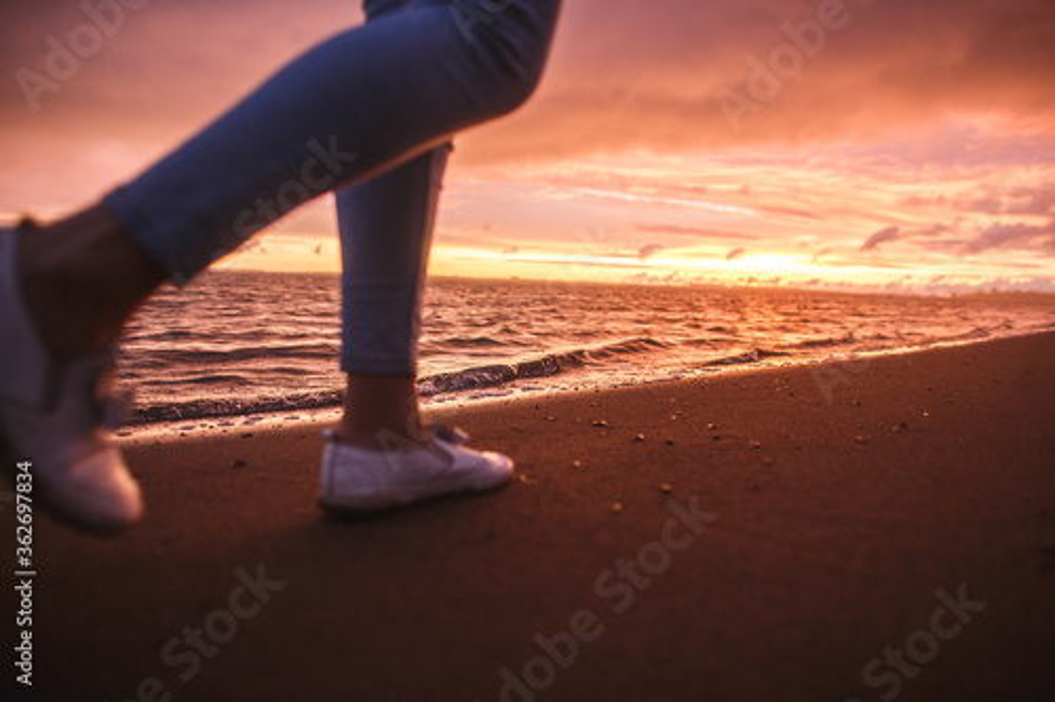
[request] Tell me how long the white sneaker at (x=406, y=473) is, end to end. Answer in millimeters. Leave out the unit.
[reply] 240
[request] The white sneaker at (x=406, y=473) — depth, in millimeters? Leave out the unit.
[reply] 877
